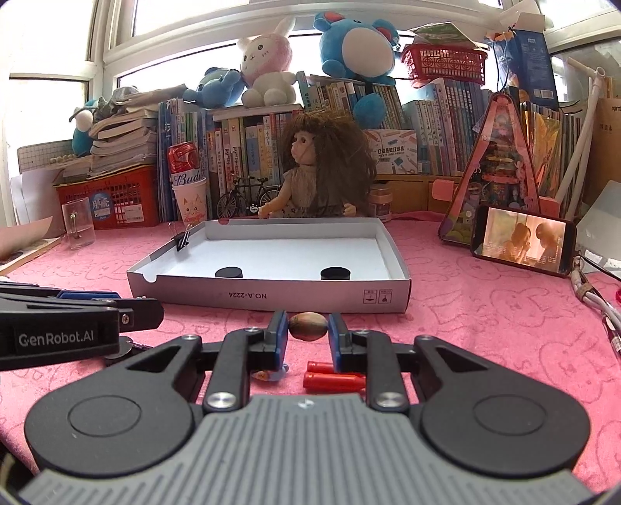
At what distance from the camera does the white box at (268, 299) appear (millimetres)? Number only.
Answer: 268
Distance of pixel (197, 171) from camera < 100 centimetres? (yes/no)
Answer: yes
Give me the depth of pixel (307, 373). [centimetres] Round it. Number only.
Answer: 18
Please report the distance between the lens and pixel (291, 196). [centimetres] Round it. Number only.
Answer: 56
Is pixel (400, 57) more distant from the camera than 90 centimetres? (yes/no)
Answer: no
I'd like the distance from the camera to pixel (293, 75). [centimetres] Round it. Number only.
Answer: 60
